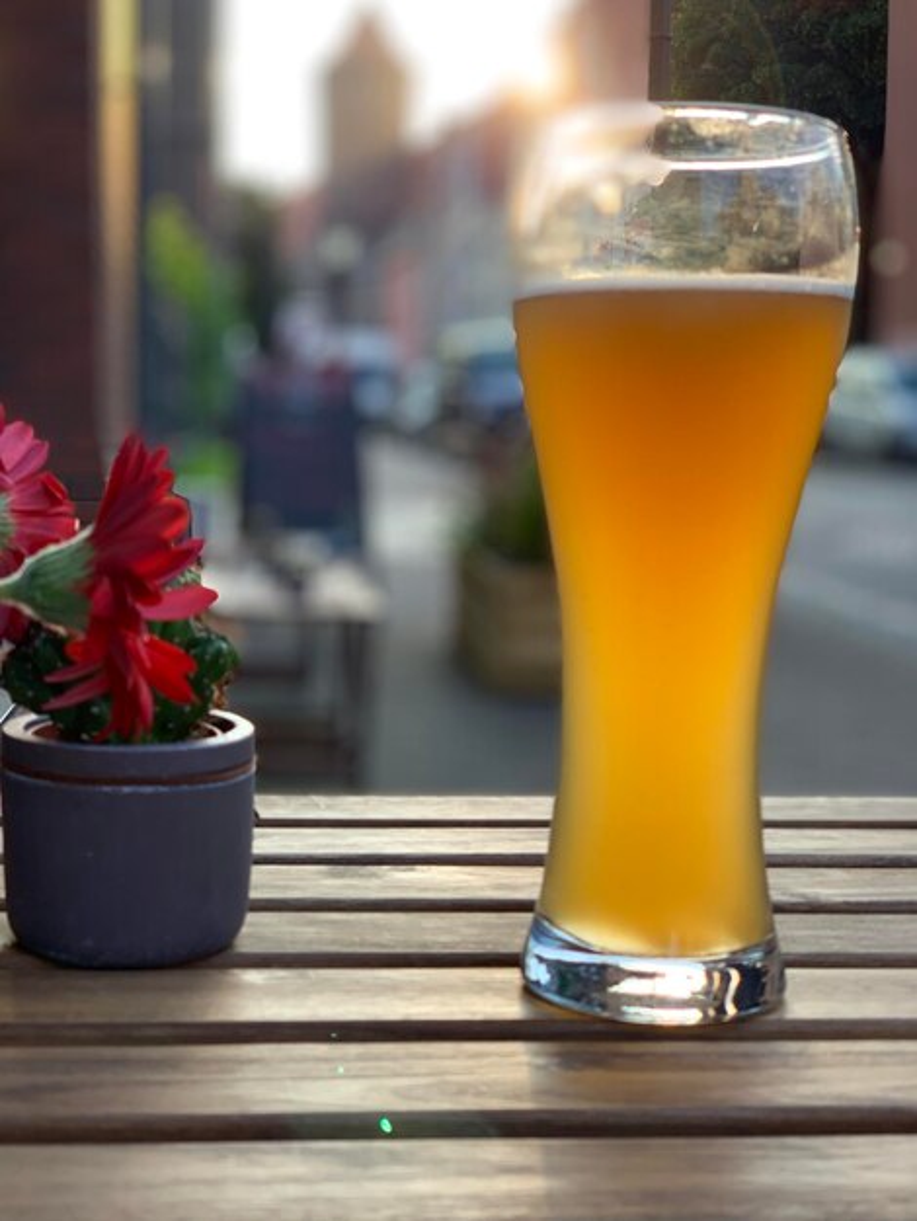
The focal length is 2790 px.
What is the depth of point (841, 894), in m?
0.849
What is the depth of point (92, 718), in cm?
74.5
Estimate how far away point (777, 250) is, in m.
0.714
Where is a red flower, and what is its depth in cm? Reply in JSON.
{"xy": [135, 597], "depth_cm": 71.5}
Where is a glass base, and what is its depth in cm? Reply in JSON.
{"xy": [652, 982], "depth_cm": 72.6}
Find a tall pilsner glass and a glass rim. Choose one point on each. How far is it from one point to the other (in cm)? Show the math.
Tall pilsner glass: at (670, 525), depth ≈ 72.3 cm
Glass rim: at (703, 110), depth ≈ 71.2 cm
Offset in the image plane ≈ 10.6 cm
Depth offset = 72.3 - 71.2 = 1.1 cm
Total distance = √(offset in the image plane² + depth offset²) = √(10.6² + 1.1²) = 10.7 cm
